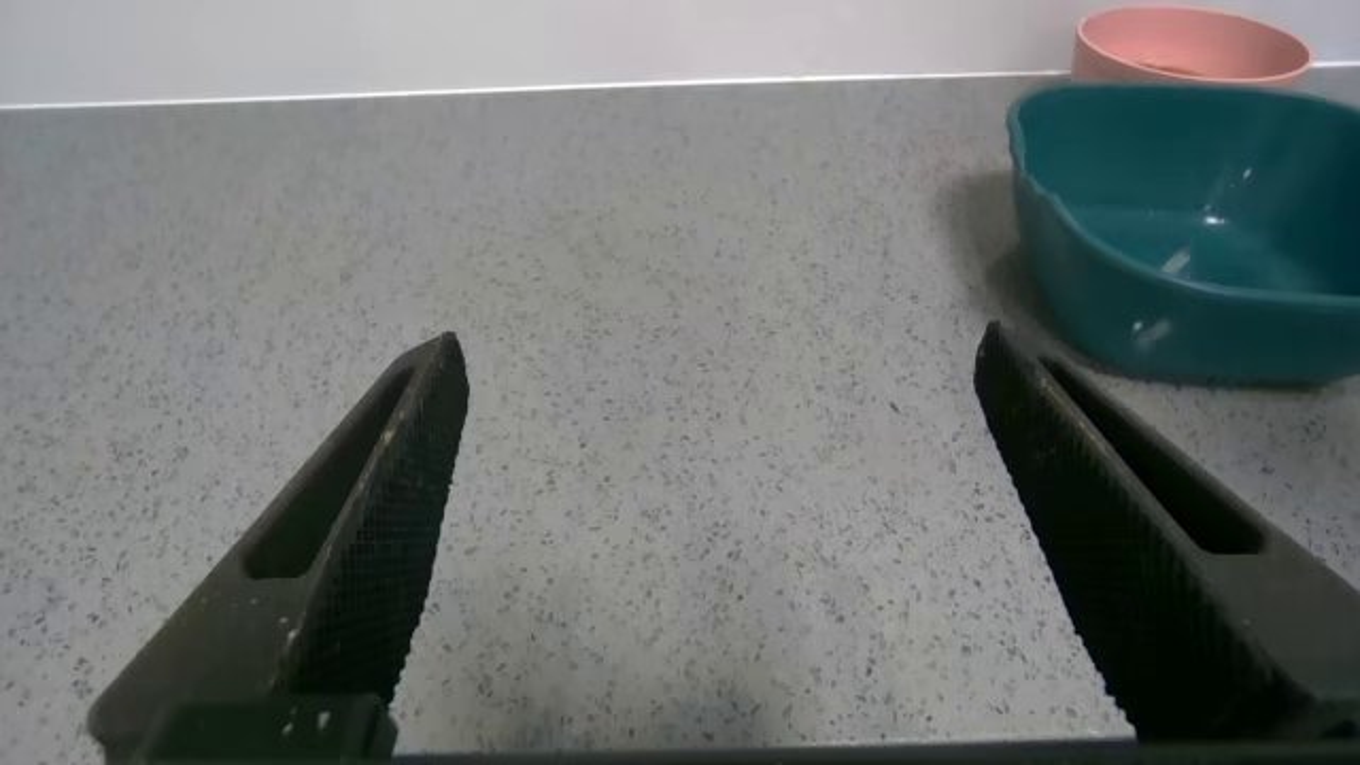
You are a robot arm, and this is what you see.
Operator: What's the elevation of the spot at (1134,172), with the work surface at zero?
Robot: 30 millimetres
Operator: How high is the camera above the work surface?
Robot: 246 millimetres
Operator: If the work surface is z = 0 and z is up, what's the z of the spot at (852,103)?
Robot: 0 millimetres
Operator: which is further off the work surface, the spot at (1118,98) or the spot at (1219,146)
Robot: The spot at (1118,98)
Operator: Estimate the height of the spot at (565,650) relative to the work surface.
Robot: 0 millimetres
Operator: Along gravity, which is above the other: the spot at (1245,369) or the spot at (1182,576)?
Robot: The spot at (1182,576)
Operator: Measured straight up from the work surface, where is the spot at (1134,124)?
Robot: 57 millimetres
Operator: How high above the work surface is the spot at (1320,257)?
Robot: 18 millimetres
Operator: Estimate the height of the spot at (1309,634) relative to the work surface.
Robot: 181 millimetres
